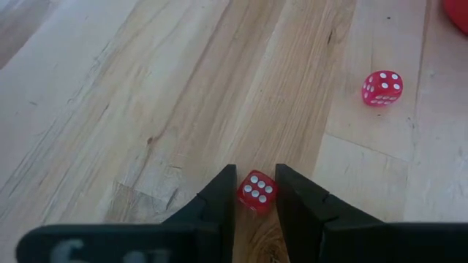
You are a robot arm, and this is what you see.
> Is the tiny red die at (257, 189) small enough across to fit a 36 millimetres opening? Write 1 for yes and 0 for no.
1
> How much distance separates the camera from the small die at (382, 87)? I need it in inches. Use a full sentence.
Measured from the camera, the small die at (382, 87) is 5 inches away.
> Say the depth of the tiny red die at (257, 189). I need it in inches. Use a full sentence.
From where the picture was taken, the tiny red die at (257, 189) is about 4 inches away.
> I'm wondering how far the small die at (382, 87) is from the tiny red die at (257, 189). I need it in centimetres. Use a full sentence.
The distance of the tiny red die at (257, 189) from the small die at (382, 87) is about 8 centimetres.
